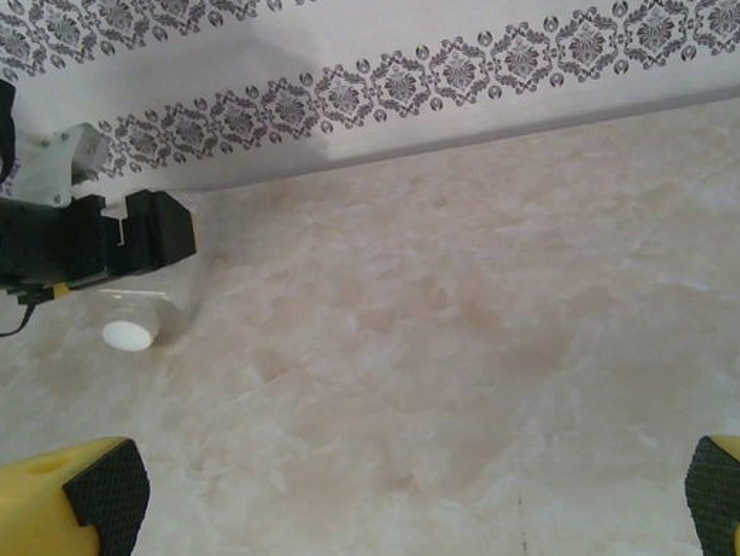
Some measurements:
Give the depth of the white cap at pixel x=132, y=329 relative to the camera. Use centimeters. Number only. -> 44.2
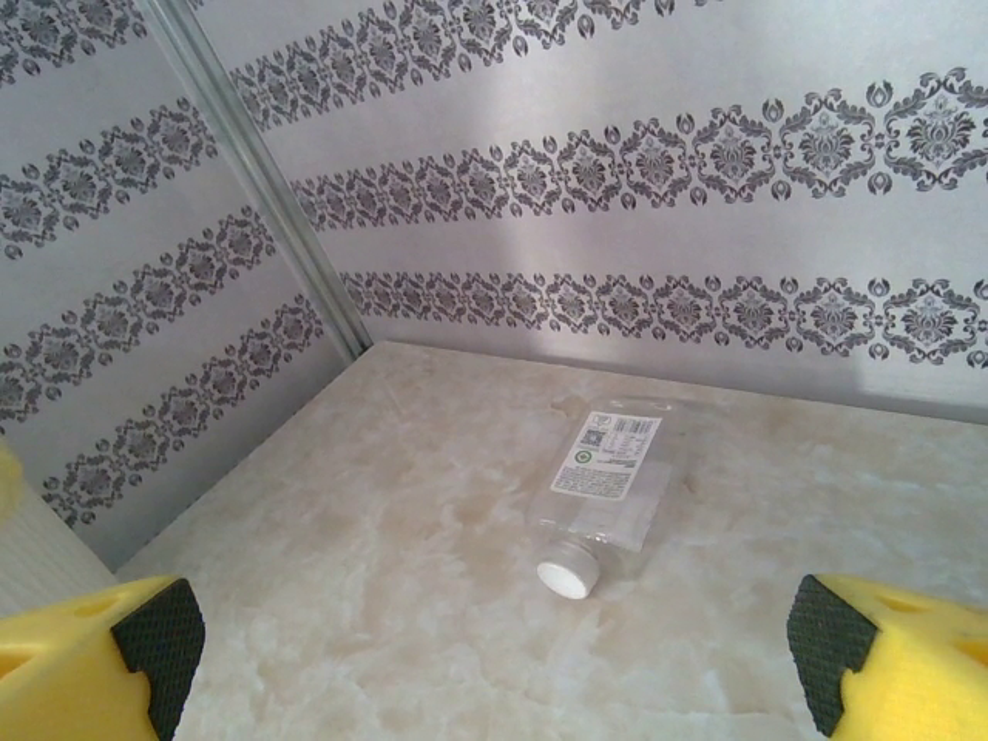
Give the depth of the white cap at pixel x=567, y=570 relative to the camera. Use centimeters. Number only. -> 39.6
